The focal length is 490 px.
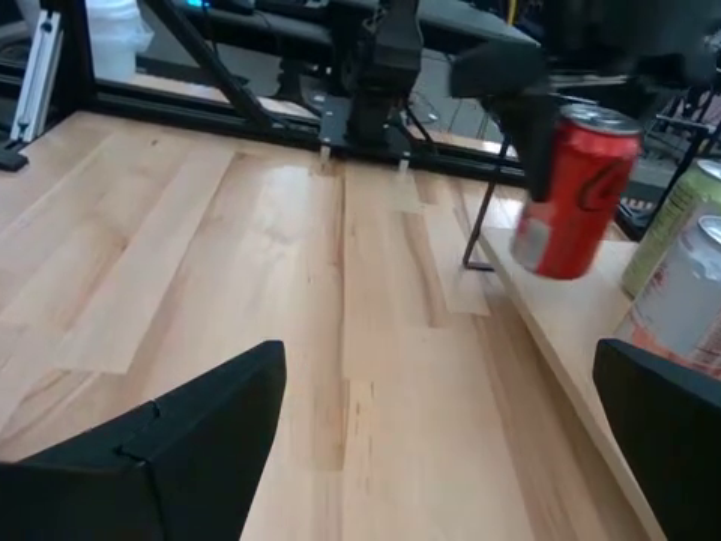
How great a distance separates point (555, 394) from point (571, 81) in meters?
0.233

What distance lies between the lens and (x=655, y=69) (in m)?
0.320

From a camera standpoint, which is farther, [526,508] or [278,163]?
[278,163]

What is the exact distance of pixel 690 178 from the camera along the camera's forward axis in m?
0.360

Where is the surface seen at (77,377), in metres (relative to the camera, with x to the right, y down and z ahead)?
(-0.173, 0.066, 0.312)

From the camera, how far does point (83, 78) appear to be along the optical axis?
618 mm

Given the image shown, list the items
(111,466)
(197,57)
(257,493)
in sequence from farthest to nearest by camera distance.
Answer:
(197,57), (257,493), (111,466)

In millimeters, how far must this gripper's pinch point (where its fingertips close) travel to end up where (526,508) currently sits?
232

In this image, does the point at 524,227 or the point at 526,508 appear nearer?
the point at 526,508

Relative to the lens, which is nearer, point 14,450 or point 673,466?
point 673,466

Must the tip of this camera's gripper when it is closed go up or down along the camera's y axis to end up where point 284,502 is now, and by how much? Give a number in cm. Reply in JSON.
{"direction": "down", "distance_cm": 10.8}

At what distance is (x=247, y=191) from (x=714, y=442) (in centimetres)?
51.6

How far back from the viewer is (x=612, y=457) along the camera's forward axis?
0.274m

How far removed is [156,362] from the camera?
332 mm

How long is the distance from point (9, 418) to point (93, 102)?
0.475 metres

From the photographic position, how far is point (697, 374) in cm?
7.9

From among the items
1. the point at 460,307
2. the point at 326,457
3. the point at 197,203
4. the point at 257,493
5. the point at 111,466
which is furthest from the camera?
the point at 197,203

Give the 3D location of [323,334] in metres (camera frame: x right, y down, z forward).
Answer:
(-0.027, 0.050, 0.380)

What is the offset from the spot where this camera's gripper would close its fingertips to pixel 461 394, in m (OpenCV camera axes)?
(0.055, 0.073, 0.245)

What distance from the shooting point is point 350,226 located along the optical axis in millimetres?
520

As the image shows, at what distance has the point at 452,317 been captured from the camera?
0.423 meters

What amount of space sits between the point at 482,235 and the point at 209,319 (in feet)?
0.853

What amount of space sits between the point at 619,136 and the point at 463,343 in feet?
0.643

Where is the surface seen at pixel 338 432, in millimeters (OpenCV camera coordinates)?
(-13, 103, 310)

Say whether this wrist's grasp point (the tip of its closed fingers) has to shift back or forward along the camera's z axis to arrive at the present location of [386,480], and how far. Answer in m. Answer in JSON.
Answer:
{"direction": "forward", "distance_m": 0.180}

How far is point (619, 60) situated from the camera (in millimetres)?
306

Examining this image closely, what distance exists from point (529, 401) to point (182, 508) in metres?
0.333
